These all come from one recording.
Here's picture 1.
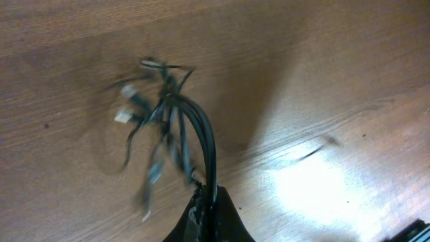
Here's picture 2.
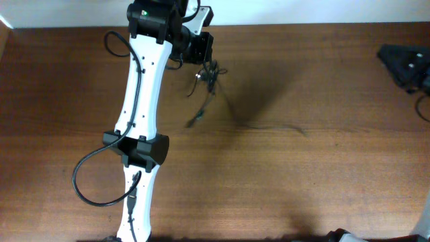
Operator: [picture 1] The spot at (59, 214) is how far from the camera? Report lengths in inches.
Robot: 11.4
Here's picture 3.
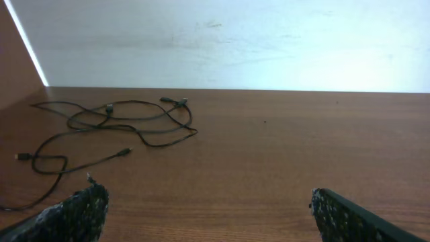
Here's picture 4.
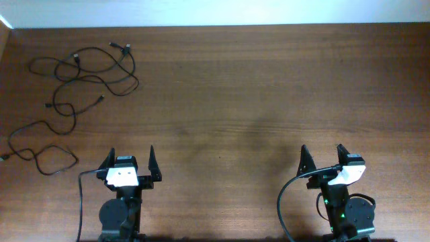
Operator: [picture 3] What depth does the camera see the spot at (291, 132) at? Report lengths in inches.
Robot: 17.1
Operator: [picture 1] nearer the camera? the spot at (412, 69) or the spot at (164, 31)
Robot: spot at (164, 31)
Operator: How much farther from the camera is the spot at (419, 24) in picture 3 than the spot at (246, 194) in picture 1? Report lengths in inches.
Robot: 5.0
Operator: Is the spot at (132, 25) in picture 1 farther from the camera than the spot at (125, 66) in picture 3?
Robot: No.
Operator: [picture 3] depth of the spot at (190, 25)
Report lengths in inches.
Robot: 21.4
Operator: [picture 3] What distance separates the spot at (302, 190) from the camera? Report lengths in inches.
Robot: 12.2
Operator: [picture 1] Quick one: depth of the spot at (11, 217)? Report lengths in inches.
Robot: 10.7
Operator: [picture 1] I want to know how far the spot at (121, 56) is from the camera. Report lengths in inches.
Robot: 11.9
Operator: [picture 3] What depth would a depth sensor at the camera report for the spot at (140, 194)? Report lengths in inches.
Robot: 12.1
